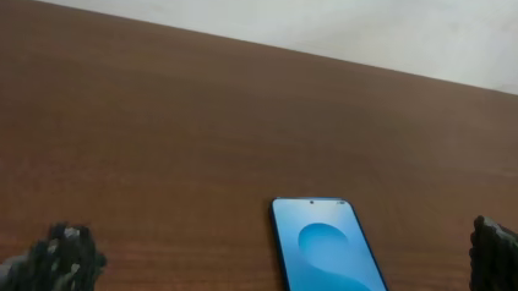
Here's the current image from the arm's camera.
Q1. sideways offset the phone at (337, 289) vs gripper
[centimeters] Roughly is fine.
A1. 4 to the right

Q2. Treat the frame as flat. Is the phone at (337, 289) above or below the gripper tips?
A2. below

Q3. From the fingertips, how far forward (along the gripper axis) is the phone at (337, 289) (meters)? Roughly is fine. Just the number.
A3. 0.12

